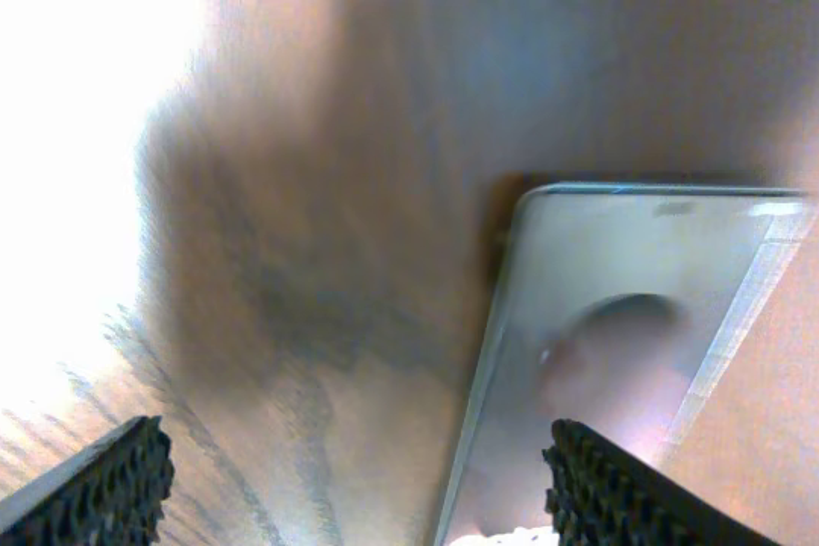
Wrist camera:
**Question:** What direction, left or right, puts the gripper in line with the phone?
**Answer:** Right, as far as I can tell.

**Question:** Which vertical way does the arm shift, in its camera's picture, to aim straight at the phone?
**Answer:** Up from the camera's view.

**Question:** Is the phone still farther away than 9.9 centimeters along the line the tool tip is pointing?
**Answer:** no

